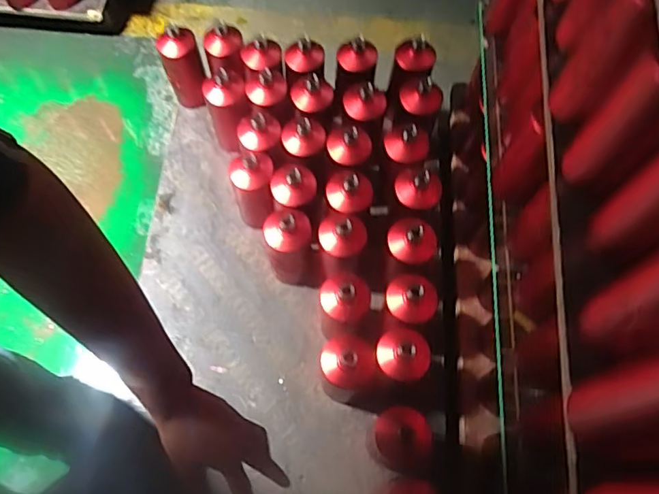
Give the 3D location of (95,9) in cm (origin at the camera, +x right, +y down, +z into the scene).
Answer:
(-59.3, -60.4, 129.7)

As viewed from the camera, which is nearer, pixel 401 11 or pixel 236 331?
pixel 236 331

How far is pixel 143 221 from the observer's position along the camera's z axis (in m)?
1.196

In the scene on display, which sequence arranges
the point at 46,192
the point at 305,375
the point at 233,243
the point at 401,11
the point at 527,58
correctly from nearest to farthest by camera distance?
the point at 46,192
the point at 527,58
the point at 305,375
the point at 233,243
the point at 401,11

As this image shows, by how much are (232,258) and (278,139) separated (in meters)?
0.263

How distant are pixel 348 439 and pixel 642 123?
67.6 cm

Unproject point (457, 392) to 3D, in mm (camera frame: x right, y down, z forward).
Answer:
(227, 261, 957)

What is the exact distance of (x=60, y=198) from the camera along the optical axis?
0.393 metres

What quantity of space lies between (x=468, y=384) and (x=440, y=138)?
0.525 m

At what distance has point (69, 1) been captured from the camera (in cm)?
126.8

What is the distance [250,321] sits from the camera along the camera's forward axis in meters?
1.019

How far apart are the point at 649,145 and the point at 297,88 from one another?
2.102 feet

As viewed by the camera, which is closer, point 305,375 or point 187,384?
point 187,384

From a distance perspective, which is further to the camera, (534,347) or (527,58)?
(527,58)

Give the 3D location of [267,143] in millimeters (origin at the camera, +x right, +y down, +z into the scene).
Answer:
(-116, -194, 980)

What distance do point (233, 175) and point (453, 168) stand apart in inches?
19.32

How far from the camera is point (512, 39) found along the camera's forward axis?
0.903 m

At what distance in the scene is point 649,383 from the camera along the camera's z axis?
16.60 inches

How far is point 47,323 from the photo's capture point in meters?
1.096

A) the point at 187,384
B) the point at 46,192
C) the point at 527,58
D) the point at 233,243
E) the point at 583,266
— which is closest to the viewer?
the point at 46,192

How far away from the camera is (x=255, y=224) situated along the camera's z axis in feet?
3.556

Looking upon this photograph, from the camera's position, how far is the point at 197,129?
1.174 meters

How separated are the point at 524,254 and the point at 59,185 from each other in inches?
24.64
